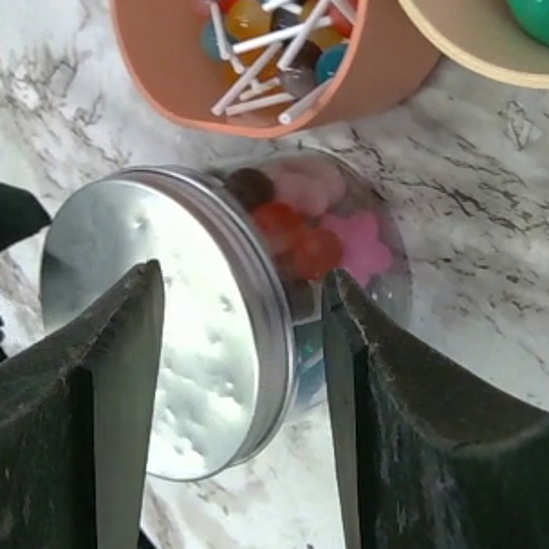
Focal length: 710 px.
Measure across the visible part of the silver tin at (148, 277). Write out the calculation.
Physical span ≈ 8.0 cm
Edge pixels: (83, 188), (266, 441)
Apparent span = sqrt((266 - 83)^2 + (441 - 188)^2) = 312 px
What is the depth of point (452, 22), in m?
0.14
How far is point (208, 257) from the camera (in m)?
0.17
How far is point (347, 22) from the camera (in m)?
0.18
